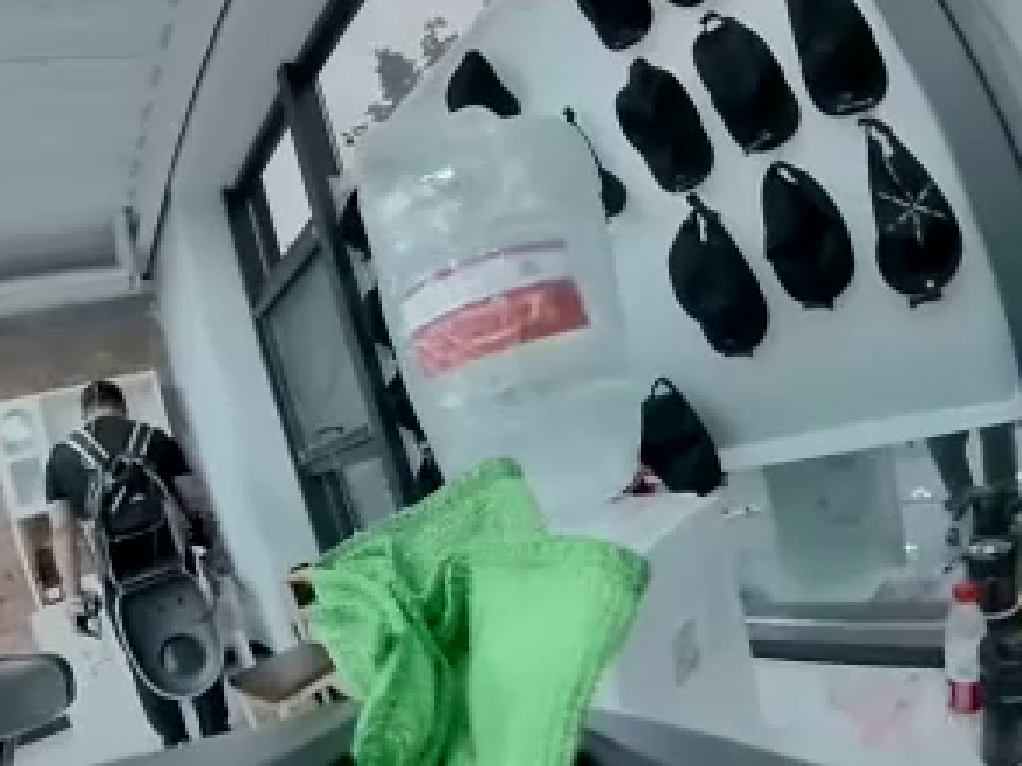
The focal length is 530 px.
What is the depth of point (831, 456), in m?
0.87
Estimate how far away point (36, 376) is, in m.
2.62
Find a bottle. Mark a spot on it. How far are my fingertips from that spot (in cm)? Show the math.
Where the fingertips would meet: at (427, 688), depth ≈ 10.7 cm
Bottle: at (488, 225), depth ≈ 50.3 cm
Ahead = object depth - fingertip depth = 50.3 - 10.7 = 39.6 cm
Right of the fingertips ≈ 3.4 cm
Down from the fingertips ≈ -26.6 cm
Straight-line distance = sqrt(ahead^2 + right^2 + down^2) = sqrt(39.6^2 + 3.4^2 + (-26.6)^2) = 47.8 cm
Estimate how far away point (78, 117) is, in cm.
186.1
